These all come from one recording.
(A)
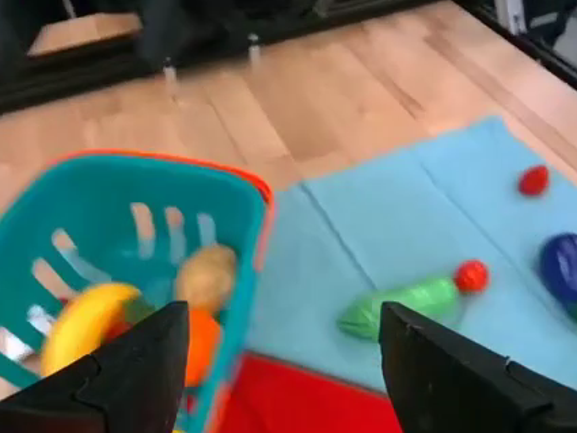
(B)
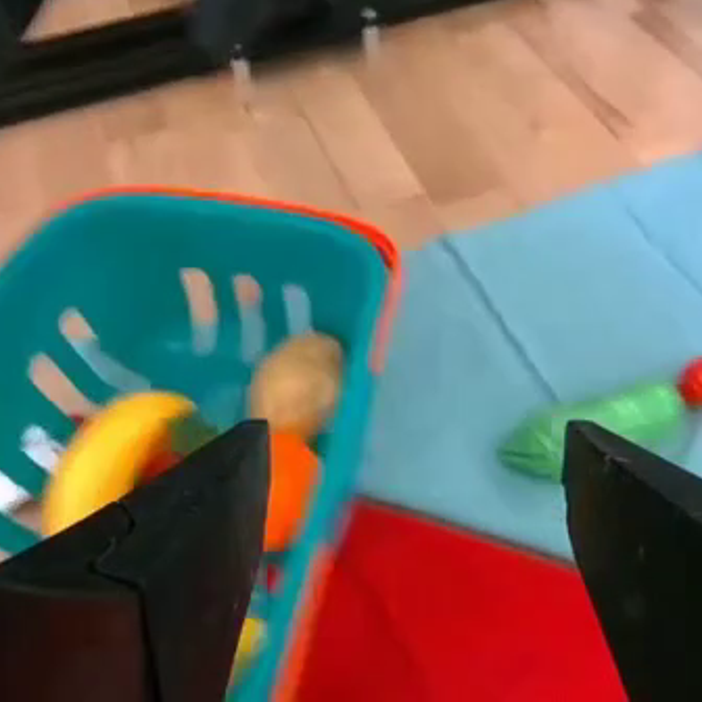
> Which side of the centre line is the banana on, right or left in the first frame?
left
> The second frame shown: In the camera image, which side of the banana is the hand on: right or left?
right
